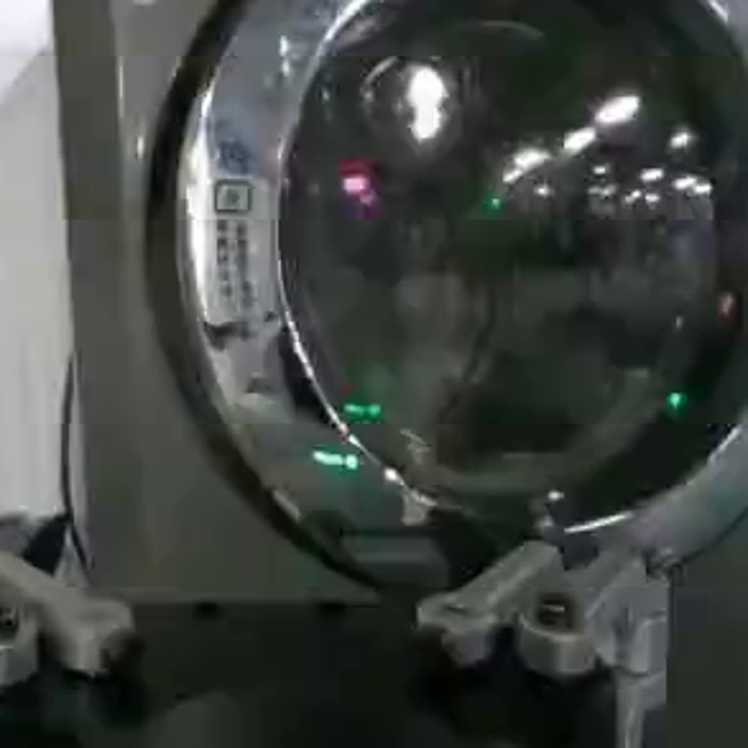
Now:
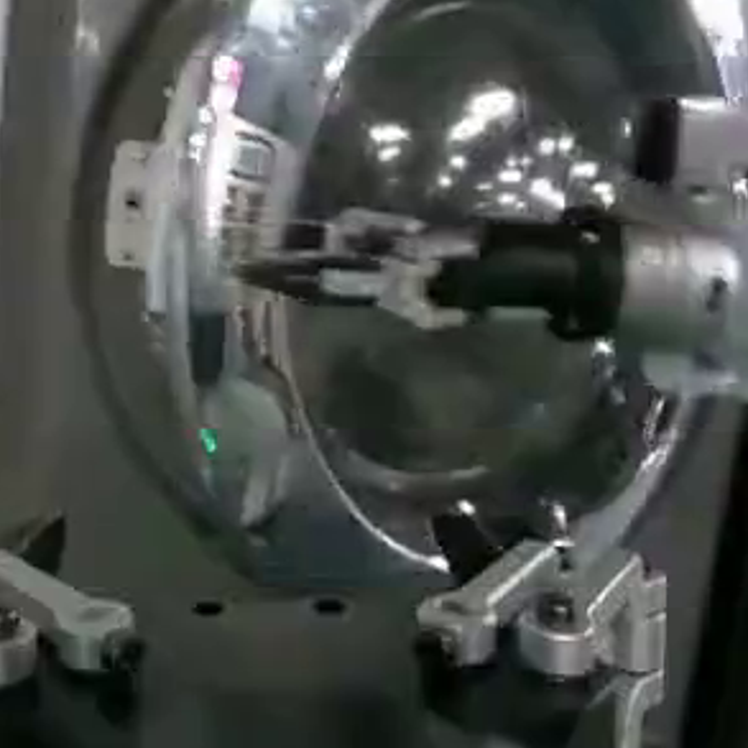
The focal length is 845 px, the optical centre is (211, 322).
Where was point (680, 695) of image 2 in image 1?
out of view
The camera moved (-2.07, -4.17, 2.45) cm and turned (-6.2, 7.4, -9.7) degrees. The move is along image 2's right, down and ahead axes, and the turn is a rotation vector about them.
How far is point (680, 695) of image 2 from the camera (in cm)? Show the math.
In image 1: out of view, so can't triangulate
Depth ≈ 77.1 cm
